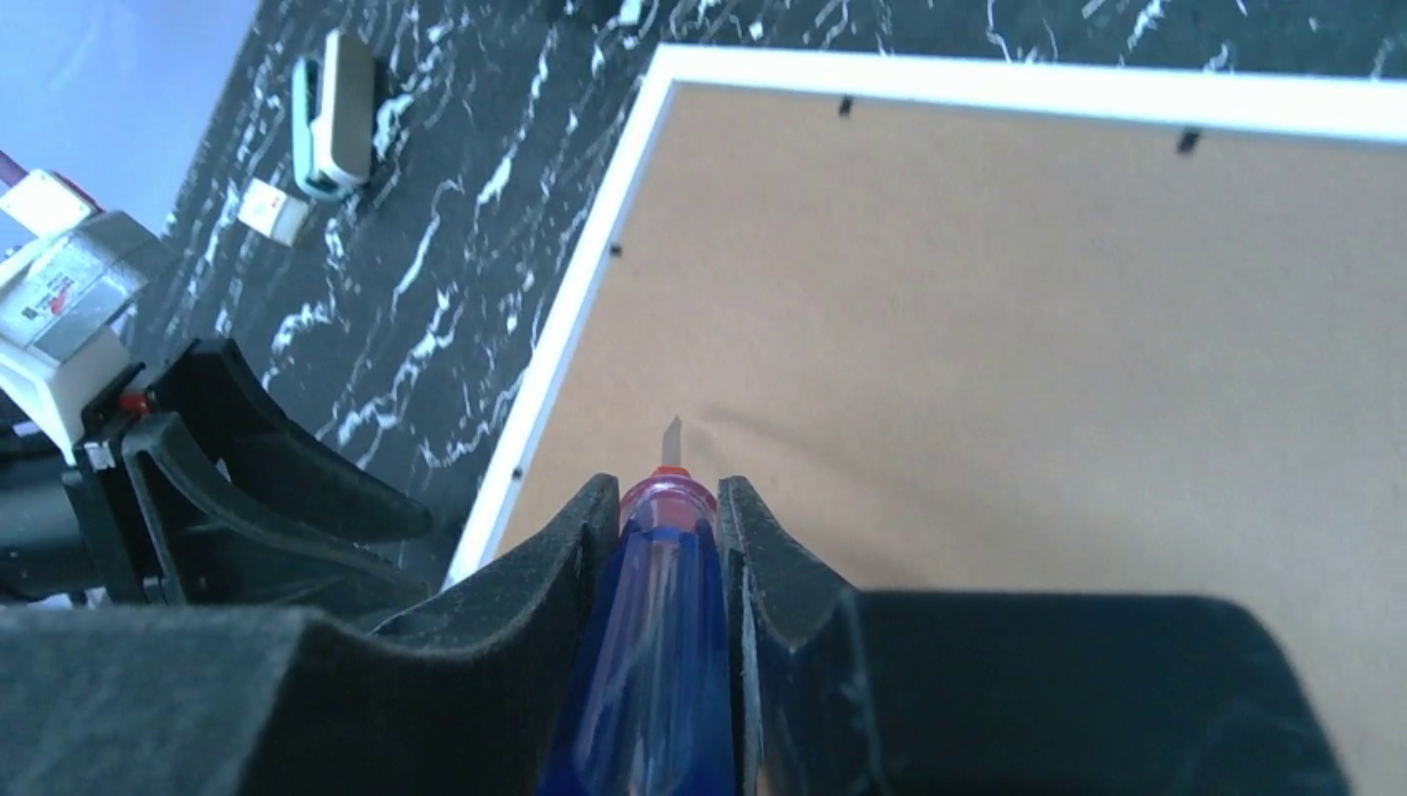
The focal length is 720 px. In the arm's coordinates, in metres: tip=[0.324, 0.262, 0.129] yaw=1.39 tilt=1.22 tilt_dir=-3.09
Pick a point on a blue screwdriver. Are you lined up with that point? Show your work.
Blue screwdriver: at (656, 664)
Where the gripper would land, going straight down: (667, 490)
Gap right in the image: about 0.020 m
Gap up in the image: about -0.031 m
Image right, in the arm's axes = (cos(yaw), sin(yaw)) = (cos(1.39), sin(1.39)) = (0.180, 0.984)
Image up, in the arm's axes = (-sin(yaw), cos(yaw)) = (-0.984, 0.180)
Move = gap right * image right + gap up * image up = 0.020 * (0.180, 0.984) + (-0.031) * (-0.984, 0.180) = (0.034, 0.014) m
Target = tip + move = (0.324, 0.262) + (0.034, 0.014) = (0.358, 0.276) m
Distance to move = sqrt(0.034^2 + 0.014^2) = 0.037 m
Lined up (within 0.02 m)? 0.037 >= 0.02, so no
